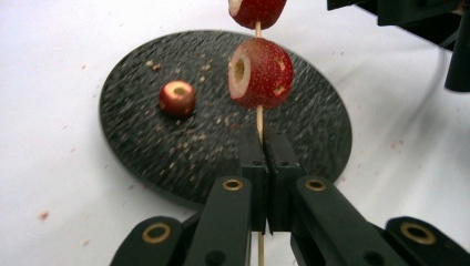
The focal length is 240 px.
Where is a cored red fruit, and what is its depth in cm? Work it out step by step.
Location: (259, 65)
Edges: (261, 38), (261, 104)
Apparent size = 104 − 38 = 66 px
Physical size ≈ 2.3 cm
Distance = focal length × physical size / apparent size = 240 × 2.3 / 66 = 8.4 cm
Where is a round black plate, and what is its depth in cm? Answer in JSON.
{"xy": [179, 152], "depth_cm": 17.3}
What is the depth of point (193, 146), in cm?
18.0
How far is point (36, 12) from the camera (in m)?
0.270
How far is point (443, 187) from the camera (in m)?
0.212
